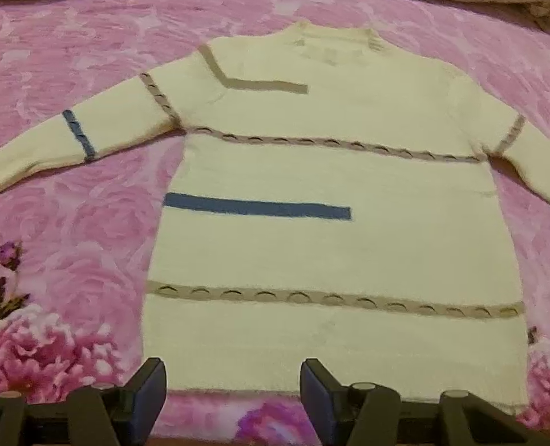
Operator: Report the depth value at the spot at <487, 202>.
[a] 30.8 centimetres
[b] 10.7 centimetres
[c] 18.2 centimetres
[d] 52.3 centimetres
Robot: [d] 52.3 centimetres
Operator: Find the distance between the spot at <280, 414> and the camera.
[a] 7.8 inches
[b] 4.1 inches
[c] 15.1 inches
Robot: [c] 15.1 inches
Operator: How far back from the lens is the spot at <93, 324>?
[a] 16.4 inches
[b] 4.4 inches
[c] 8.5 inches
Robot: [a] 16.4 inches
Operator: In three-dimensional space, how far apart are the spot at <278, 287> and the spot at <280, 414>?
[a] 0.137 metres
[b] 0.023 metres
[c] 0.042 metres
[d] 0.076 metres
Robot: [a] 0.137 metres
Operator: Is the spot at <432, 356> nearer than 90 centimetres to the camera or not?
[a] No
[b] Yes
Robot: [b] Yes
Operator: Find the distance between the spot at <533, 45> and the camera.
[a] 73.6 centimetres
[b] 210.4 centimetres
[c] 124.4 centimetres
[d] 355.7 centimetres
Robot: [a] 73.6 centimetres
